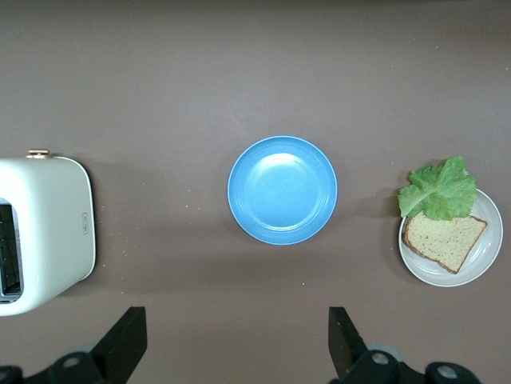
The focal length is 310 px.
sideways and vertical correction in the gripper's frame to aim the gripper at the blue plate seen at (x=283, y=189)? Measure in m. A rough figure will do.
To line the gripper up with the blue plate seen at (x=283, y=189) in its own frame, it should move 0.06 m to the right and 0.04 m up.
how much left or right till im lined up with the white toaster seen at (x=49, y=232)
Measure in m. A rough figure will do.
0.29 m to the left.
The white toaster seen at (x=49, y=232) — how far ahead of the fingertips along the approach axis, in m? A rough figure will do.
The white toaster seen at (x=49, y=232) is 0.28 m ahead.
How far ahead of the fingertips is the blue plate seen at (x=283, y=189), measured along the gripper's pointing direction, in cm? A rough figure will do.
42 cm or so.
